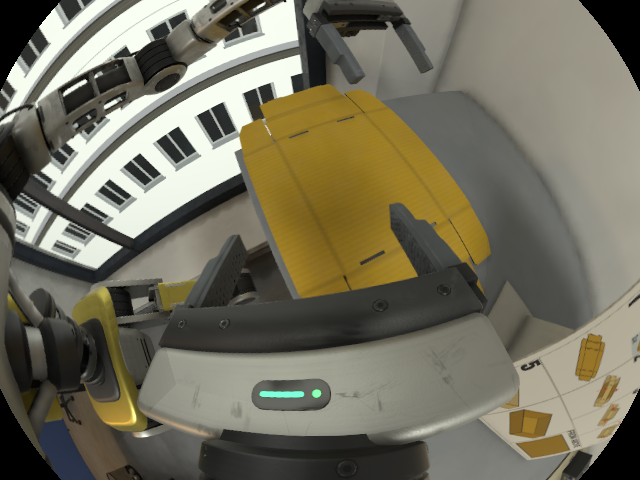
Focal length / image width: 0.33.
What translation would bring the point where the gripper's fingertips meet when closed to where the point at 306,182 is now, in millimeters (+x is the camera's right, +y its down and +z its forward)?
(-16, -78, 154)

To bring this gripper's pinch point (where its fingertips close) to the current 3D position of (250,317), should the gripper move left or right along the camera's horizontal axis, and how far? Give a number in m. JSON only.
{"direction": "left", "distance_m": 0.018}

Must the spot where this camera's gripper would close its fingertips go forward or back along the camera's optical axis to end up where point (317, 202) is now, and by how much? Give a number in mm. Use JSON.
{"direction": "forward", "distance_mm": 143}

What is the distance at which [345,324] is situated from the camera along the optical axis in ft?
0.181

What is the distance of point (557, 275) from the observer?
235mm

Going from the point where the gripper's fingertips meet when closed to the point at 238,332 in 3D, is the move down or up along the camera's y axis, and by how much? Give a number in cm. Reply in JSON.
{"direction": "down", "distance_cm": 3.6}

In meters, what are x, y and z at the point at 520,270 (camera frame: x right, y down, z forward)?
(0.346, 0.053, 0.248)

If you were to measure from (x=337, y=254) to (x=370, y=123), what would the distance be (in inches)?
10.04

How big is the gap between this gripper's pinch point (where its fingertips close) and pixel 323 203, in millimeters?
149

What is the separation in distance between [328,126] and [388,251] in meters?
0.243

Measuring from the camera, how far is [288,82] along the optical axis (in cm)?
521.3

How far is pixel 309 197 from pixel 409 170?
16.7 centimetres

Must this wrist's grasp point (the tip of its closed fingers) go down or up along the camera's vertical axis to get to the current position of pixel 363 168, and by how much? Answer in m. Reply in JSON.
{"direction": "up", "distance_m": 0.104}

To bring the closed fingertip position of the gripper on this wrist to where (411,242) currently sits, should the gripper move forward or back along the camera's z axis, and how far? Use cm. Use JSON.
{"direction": "back", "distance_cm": 4.4}

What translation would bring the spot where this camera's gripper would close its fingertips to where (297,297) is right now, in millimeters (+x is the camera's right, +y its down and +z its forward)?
(-24, 79, 106)

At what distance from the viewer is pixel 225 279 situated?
12.0 cm

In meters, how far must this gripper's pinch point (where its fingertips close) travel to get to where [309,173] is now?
0.185

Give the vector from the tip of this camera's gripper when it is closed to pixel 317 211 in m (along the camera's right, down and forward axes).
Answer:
(0.001, -0.032, 0.138)

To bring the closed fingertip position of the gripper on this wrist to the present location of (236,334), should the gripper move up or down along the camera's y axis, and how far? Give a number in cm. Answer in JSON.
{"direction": "down", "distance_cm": 3.6}

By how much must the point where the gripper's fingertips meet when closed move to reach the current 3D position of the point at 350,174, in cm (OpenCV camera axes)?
(5.0, -9.2, 15.6)
